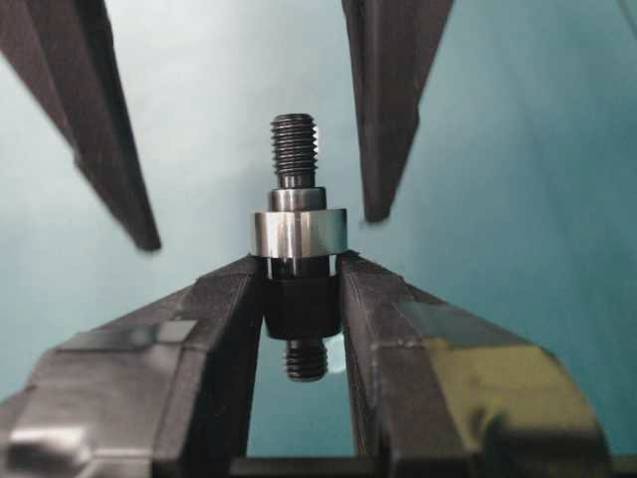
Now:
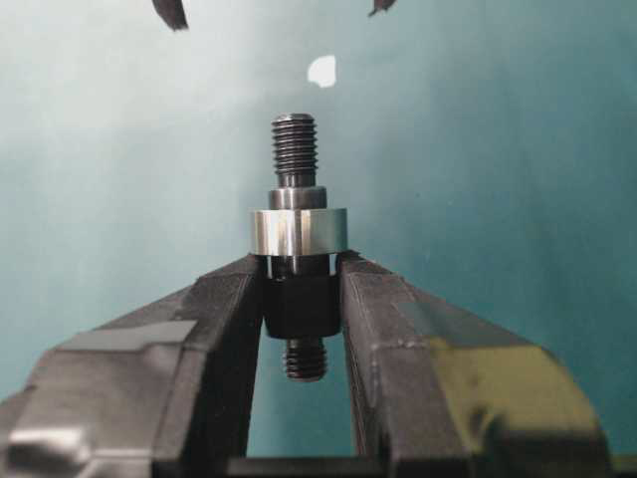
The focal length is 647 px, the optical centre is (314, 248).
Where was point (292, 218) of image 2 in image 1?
moved
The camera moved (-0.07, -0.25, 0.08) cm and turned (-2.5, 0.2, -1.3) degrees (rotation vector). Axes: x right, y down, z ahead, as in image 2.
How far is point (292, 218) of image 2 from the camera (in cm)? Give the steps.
Match in image 1: it moved, so can't triangulate
Depth: about 14.9 cm
